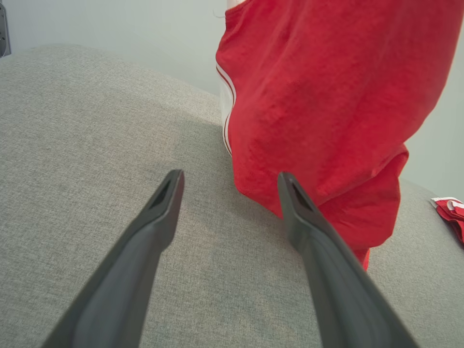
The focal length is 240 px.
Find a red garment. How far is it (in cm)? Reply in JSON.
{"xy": [334, 65], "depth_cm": 15.7}
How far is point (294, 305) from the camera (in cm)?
22.5
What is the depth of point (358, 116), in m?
0.17
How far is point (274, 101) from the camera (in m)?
0.19
